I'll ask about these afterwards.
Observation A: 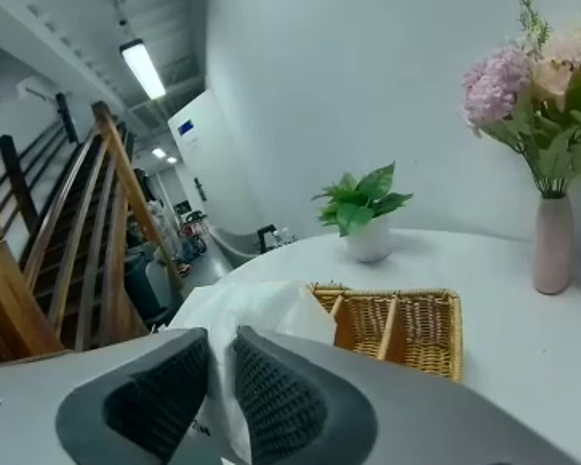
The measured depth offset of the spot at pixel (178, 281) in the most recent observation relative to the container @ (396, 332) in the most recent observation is 2302 mm.
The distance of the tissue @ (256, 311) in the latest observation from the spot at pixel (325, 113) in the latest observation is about 859 mm.
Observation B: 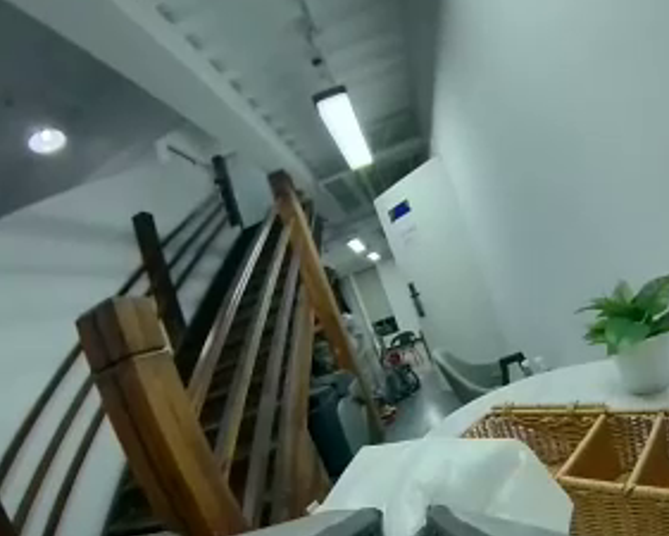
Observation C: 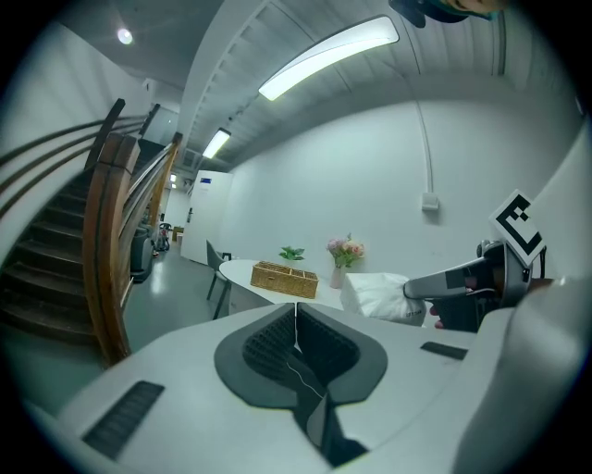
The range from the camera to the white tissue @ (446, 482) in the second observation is 98 mm.
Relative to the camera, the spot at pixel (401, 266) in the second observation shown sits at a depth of 3631 mm.
